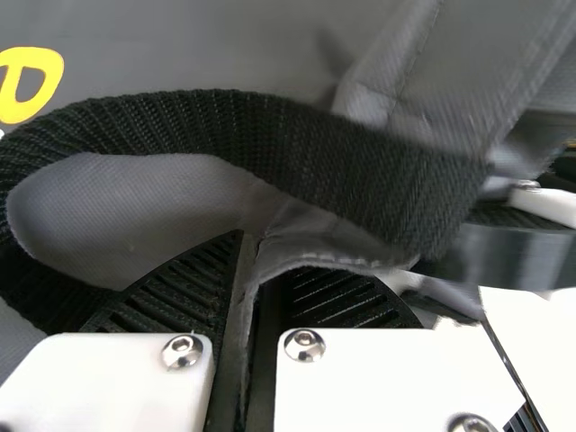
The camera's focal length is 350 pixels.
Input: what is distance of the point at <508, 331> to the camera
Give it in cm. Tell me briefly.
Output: About 51.1 cm from the camera.
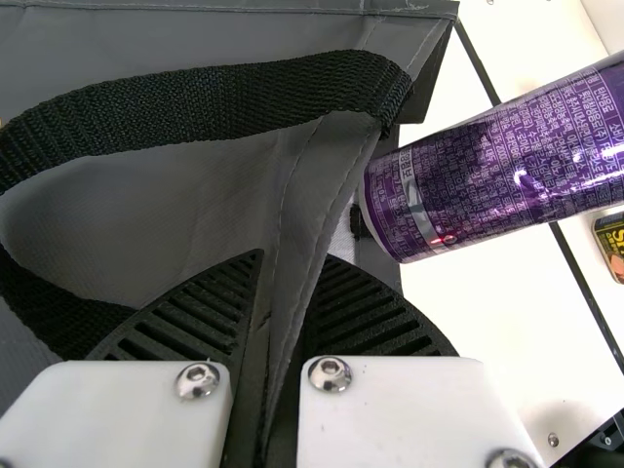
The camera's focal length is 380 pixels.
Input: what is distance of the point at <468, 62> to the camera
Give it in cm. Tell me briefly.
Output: About 51.4 cm from the camera.
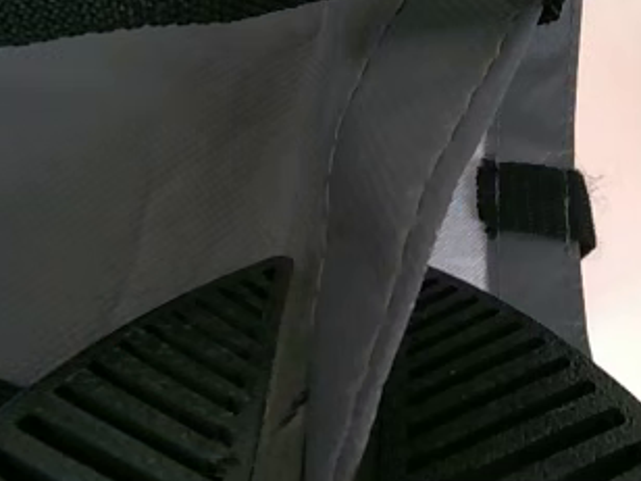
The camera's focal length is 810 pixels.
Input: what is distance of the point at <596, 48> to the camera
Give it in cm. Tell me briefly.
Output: About 42.7 cm from the camera.
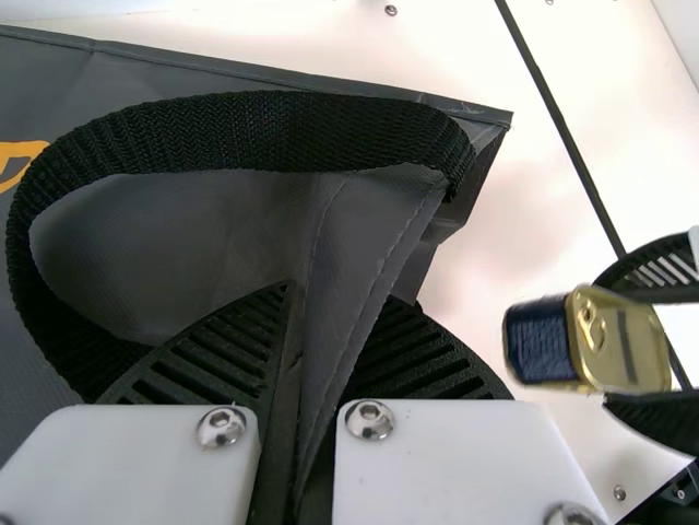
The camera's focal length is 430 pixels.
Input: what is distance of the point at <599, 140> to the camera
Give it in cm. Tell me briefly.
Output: About 52.6 cm from the camera.
